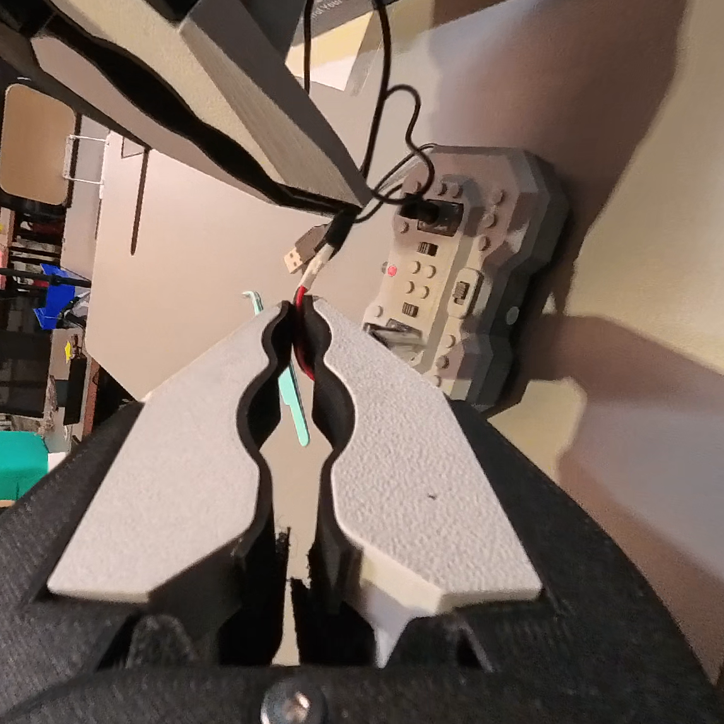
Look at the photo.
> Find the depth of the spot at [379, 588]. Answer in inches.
roughly 2.7 in
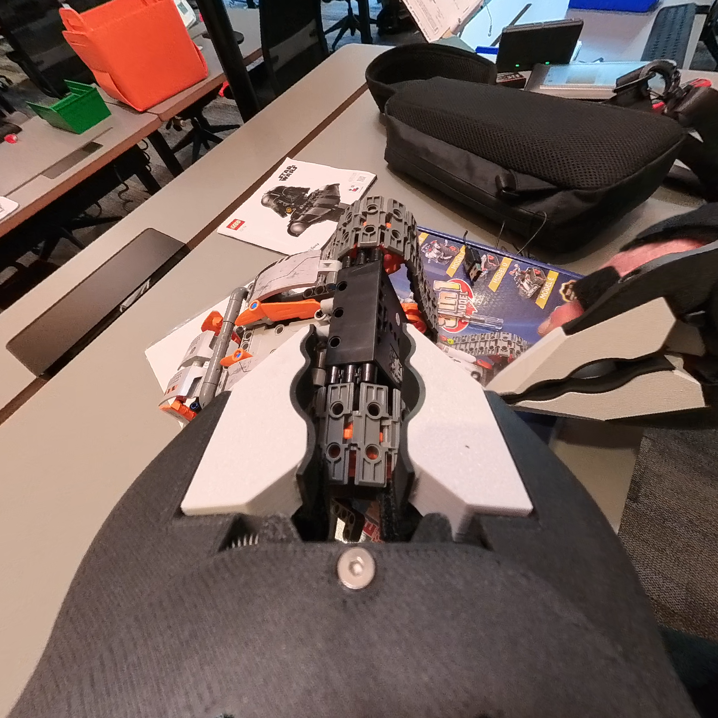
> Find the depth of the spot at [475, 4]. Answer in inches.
roughly 32.3 in
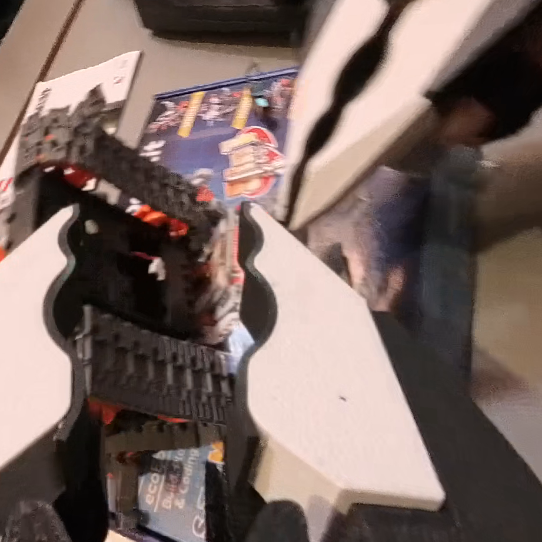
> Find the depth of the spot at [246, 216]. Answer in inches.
roughly 5.0 in
